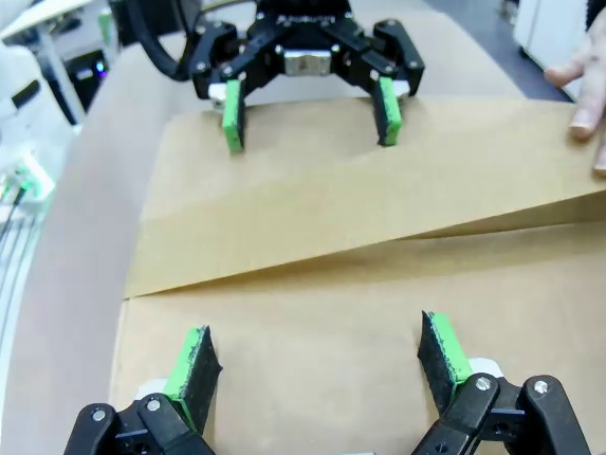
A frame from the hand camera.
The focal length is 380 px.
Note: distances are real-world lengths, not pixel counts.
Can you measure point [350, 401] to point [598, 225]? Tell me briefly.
I get 18.6 cm.
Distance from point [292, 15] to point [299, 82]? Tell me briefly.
It's about 22.5 cm.
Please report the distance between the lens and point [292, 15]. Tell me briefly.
I'd say 24.5 cm.
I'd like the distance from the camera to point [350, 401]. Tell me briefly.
About 13.0 cm.
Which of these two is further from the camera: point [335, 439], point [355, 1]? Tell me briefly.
Point [355, 1] is farther.
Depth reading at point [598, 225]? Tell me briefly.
I'd say 18.8 cm.
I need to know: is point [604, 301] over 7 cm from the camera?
Yep
